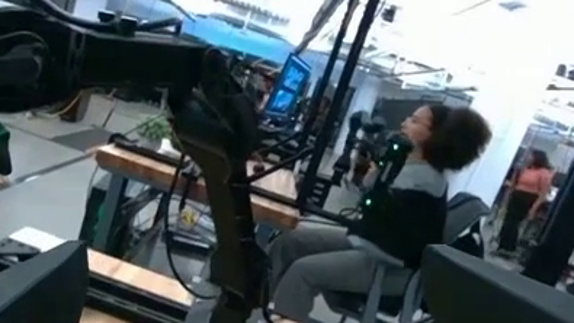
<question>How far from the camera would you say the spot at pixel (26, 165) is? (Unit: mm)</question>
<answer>Roughly 3663 mm from the viewpoint.</answer>
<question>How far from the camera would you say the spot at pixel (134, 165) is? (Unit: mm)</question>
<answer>Roughly 1658 mm from the viewpoint.</answer>
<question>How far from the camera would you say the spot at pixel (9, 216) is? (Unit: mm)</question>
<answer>Roughly 2703 mm from the viewpoint.</answer>
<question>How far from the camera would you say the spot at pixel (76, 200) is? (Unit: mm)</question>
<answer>Roughly 3357 mm from the viewpoint.</answer>
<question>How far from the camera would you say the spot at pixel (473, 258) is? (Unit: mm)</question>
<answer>Roughly 99 mm from the viewpoint.</answer>
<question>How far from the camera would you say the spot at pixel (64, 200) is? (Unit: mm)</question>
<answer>Roughly 3273 mm from the viewpoint.</answer>
